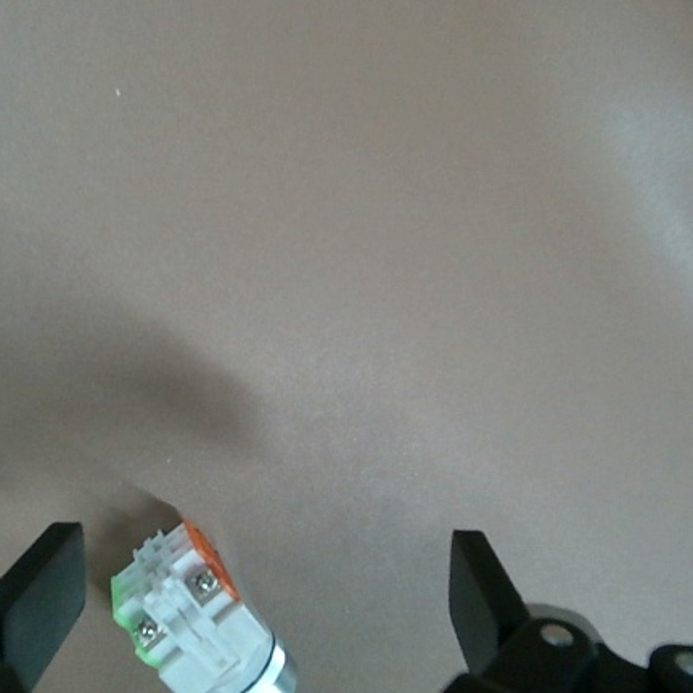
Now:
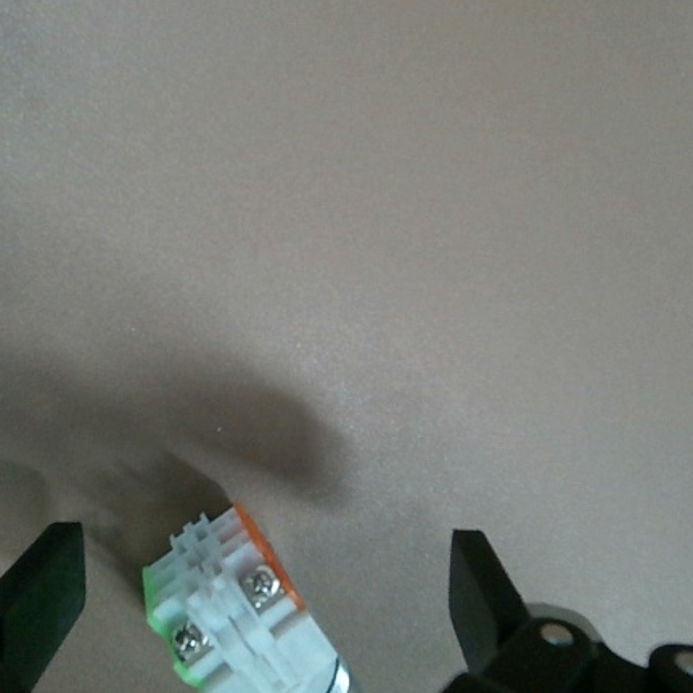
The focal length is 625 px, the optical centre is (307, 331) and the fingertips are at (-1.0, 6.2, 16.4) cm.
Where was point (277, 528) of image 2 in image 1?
[223, 537]
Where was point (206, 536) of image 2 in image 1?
[161, 547]
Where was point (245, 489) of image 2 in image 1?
[193, 507]
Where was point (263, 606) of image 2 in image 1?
[205, 599]
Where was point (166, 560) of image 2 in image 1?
[130, 569]
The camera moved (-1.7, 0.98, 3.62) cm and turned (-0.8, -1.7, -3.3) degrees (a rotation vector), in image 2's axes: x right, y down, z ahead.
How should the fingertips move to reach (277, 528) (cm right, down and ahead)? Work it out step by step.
Same point in image 1: (223, 537)
Lens distortion: small
Without the rotation = (223, 537) rotated by (0.8, 1.7, 3.3) degrees = (231, 522)
Parallax in x = 231 - 277 = -46 px
Pixels from centre = 231 - 307 = -76 px
Depth = (focal length * move right - pixels from centre * move ahead) / parallax = (625 * (-1.7) - (-76) * 3.62) / (-46) = (-1062.5 - (-275.12)) / (-46) = -787.38 / (-46) = 17.1 cm
Right of the camera = (x - centre x) * depth / focal length = (277 - 307) * 17.1 / 625 = -0.8 cm
Down from the camera = (y - centre y) * depth / focal length = (528 - 331) * 17.1 / 625 = 5.4 cm
Offset = (right, down, depth) - fingertips = (-0.8, 5.4, 17.1) - (-1.0, 6.2, 16.4) = (0.2, -0.8, 0.7) cm
Between the fingers? maybe
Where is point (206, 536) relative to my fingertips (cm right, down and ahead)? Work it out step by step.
Same point in image 1: (161, 547)
Lens distortion: small
Without the rotation = (161, 547) rotated by (0.8, 1.7, 3.3) degrees = (169, 528)
Parallax in x = 169 - 206 = -37 px
Pixels from centre = 169 - 307 = -138 px
Depth = (focal length * move right - pixels from centre * move ahead) / parallax = (625 * (-1.7) - (-138) * 3.62) / (-37) = (-1062.5 - (-499.56)) / (-37) = -562.94 / (-37) = 15.2 cm
Right of the camera = (x - centre x) * depth / focal length = (206 - 307) * 15.2 / 625 = -2.5 cm
Down from the camera = (y - centre y) * depth / focal length = (536 - 331) * 15.2 / 625 = 5.0 cm
Offset = (right, down, depth) - fingertips = (-2.5, 5.0, 15.2) - (-1.0, 6.2, 16.4) = (-1.5, -1.2, -1.2) cm
Between the fingers? maybe
